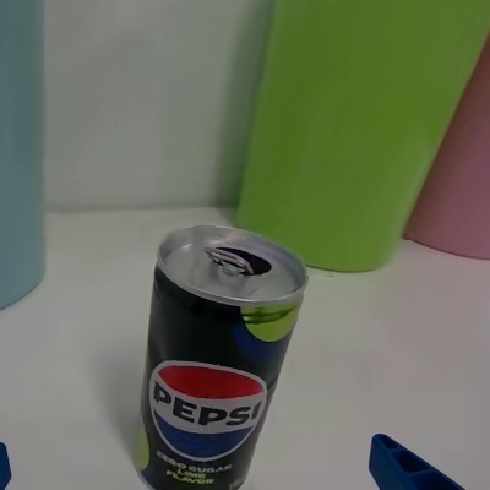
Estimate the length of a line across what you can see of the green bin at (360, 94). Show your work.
True span ~ 14.4 cm
Edges: (260, 83), (451, 118)
Span in pixels = sqrt((451 - 260)**2 + (118 - 83)**2) = 194 px
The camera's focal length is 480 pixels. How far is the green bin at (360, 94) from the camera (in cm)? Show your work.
Distance from the camera = focal length * true span / span in pixels = 480 * 14.4 / 194 = 35.6 cm
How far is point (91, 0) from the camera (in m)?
0.34
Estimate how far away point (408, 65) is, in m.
0.31
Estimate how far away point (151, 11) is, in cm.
36.3
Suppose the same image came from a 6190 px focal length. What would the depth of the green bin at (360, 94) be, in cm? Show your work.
Distance from the camera = focal length * true span / span in pixels = 6190 * 14.4 / 194 = 459.5 cm
